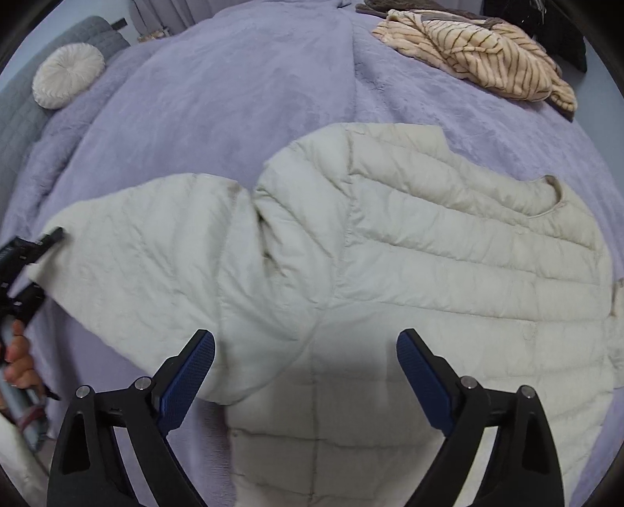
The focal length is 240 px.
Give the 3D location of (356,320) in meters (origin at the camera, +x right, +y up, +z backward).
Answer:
(0.025, -0.038, -0.131)

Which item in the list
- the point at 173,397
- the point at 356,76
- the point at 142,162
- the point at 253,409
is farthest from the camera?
the point at 356,76

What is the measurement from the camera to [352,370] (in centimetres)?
11.9

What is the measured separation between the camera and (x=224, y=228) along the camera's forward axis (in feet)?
0.477

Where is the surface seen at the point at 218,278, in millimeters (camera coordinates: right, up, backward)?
(-54, -14, -131)

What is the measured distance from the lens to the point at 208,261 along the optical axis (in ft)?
0.439

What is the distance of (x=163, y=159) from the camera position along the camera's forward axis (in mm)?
215

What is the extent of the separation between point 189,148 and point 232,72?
0.167m

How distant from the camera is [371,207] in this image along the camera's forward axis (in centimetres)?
15.2

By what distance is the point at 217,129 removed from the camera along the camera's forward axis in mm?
222

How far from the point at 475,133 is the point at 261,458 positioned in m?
0.366

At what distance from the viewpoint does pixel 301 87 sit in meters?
0.238

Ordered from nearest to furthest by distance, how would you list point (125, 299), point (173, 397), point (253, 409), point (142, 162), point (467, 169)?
point (173, 397) → point (253, 409) → point (125, 299) → point (467, 169) → point (142, 162)

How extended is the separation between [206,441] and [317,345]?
0.363ft

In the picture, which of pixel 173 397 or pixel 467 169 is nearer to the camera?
pixel 173 397

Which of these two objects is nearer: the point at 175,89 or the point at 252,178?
the point at 252,178

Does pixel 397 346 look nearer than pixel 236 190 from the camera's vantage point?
Yes

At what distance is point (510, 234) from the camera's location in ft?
0.497

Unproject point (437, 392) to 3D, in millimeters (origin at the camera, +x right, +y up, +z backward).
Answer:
(45, -49, -67)

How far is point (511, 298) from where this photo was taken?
0.133 metres

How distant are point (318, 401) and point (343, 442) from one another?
0.029 metres

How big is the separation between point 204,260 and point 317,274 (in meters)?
0.068

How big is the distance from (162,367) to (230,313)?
2.23 inches
